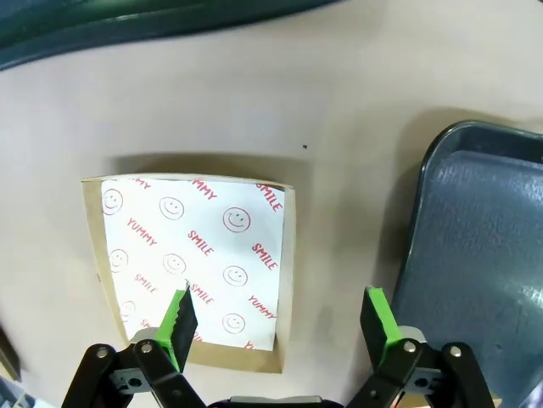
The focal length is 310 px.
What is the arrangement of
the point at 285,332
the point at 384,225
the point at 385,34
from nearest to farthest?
the point at 385,34, the point at 384,225, the point at 285,332

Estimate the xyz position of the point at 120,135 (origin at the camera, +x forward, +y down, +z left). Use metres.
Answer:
(0.184, -0.050, 0.101)

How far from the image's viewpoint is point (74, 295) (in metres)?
0.247

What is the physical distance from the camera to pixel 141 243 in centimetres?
20.6

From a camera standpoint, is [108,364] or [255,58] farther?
[255,58]

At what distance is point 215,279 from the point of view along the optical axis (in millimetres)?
212

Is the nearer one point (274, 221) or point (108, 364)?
point (108, 364)

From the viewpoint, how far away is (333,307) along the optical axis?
0.215m

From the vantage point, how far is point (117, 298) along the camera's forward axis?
207mm

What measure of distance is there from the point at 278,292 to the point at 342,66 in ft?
0.495

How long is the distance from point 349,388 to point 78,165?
300 millimetres

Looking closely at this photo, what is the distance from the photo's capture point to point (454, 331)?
0.677 ft

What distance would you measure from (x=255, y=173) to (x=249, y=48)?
75mm

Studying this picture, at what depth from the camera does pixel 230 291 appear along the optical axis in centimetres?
21.5

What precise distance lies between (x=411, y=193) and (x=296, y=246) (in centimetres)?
8.1

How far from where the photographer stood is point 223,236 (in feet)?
0.651

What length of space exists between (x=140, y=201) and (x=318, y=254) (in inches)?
4.86

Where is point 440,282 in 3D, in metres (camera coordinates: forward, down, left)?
(0.191, 0.050, -0.119)

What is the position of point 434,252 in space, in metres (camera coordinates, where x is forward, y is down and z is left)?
(0.183, 0.027, -0.107)

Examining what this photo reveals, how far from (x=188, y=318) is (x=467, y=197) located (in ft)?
0.572

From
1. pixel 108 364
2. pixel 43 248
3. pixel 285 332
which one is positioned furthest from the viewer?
pixel 43 248

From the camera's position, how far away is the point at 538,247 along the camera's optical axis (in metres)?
0.174

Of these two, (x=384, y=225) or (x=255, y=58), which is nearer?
(x=255, y=58)
